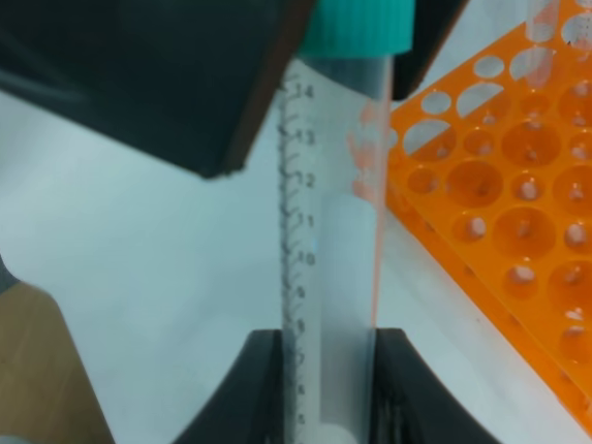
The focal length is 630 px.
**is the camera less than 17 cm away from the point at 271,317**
No.

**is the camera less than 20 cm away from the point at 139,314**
No.

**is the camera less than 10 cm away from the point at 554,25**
No.

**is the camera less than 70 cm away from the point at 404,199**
Yes.

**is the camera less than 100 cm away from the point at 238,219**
Yes.

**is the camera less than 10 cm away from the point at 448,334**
No.

